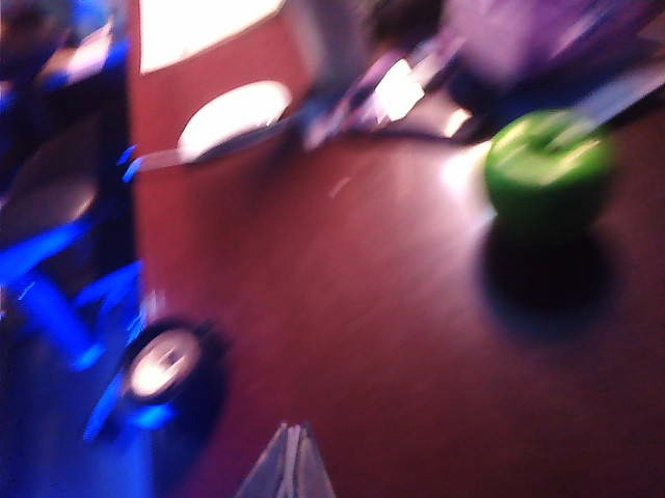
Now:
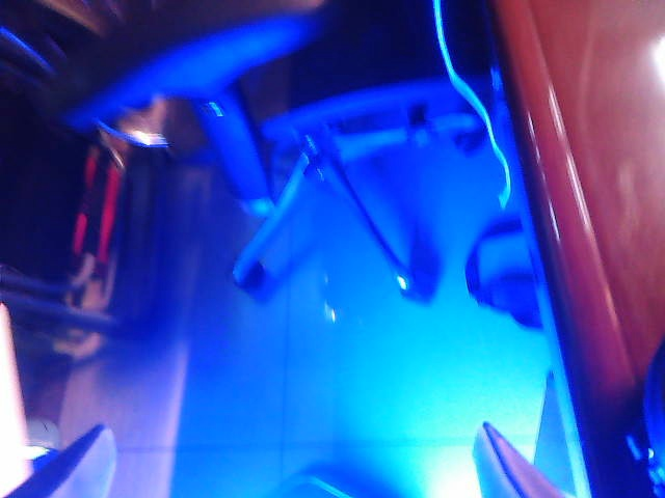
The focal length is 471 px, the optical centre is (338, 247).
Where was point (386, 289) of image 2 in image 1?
hidden
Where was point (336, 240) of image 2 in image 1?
hidden
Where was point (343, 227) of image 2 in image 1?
hidden
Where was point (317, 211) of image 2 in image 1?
hidden
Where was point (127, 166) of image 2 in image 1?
out of view
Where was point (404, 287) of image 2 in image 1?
hidden
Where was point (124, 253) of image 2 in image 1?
out of view
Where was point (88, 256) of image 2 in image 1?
out of view
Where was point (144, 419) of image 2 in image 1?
out of view
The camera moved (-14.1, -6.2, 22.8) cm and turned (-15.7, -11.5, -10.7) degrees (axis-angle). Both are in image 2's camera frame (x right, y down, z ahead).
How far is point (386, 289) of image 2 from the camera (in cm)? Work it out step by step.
Same point in image 1: hidden, so can't triangulate
Estimated depth ≈ 101.0 cm
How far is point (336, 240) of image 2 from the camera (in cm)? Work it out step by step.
Same point in image 1: hidden, so can't triangulate
Estimated depth ≈ 110.5 cm
